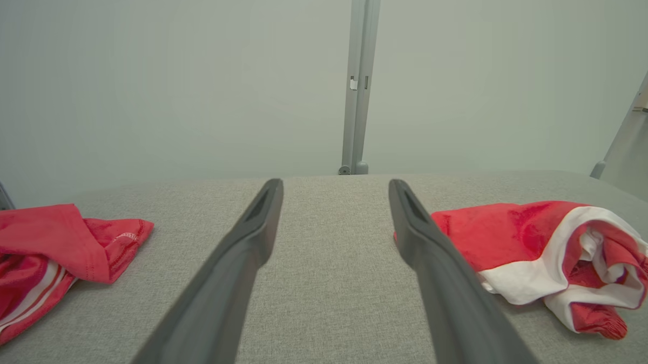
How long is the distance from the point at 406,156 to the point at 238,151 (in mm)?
515

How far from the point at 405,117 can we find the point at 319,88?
0.273 meters

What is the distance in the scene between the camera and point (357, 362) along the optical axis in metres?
0.211

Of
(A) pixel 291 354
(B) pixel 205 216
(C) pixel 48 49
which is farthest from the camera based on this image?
(C) pixel 48 49

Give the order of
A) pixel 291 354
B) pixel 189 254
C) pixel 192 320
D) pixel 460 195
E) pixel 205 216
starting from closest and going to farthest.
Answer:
pixel 192 320 → pixel 291 354 → pixel 189 254 → pixel 205 216 → pixel 460 195

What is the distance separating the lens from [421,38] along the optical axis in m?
0.672

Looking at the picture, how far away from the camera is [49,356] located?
0.665 feet

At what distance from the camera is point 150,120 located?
679mm

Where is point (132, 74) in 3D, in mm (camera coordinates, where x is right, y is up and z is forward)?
(-461, 258, 619)

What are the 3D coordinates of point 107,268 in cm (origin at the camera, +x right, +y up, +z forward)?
(-21.1, -8.5, 25.7)

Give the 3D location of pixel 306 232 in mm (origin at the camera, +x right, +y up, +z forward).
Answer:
(-21, -64, 336)

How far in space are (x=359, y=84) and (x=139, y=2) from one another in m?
0.543

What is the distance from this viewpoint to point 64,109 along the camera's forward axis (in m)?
0.636

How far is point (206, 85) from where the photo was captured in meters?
0.653

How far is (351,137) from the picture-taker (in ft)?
2.555

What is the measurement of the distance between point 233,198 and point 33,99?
65.2cm

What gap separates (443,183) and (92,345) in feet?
1.643

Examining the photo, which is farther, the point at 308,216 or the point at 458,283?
the point at 308,216

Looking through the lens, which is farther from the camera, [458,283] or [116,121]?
[116,121]

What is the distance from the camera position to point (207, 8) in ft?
1.885

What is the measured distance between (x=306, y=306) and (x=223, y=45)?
615mm

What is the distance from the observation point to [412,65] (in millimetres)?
705
